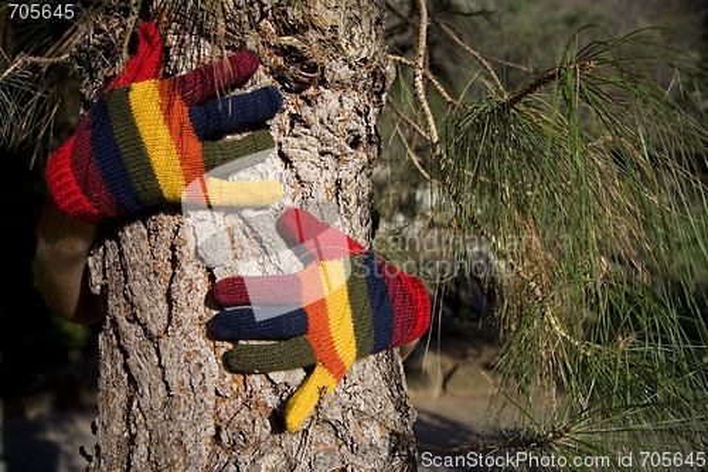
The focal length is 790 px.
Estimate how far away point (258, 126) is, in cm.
71.5
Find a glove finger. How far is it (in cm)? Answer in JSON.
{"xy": [258, 323], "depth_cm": 68.0}
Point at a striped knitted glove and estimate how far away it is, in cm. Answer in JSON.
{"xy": [163, 139], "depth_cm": 67.5}
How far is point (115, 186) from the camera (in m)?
0.68
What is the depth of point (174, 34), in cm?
70.2
